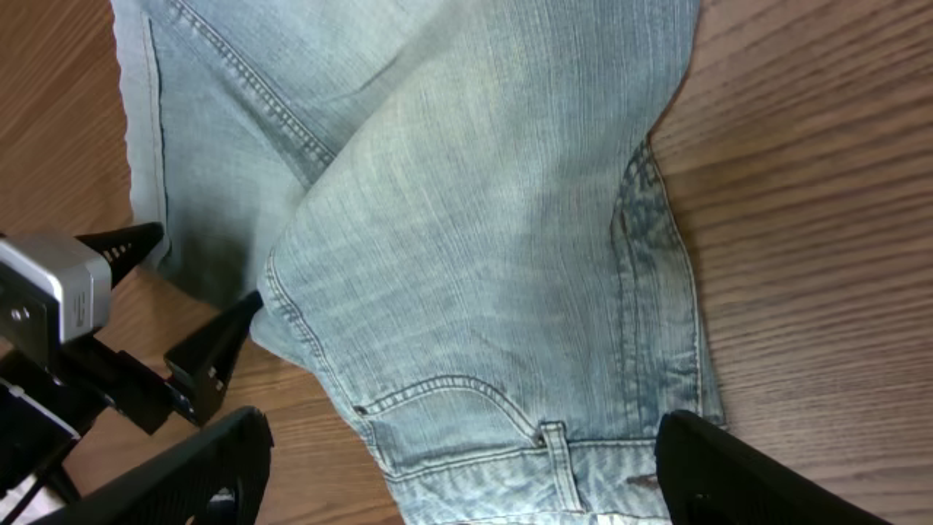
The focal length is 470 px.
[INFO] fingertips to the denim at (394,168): 17.3 cm
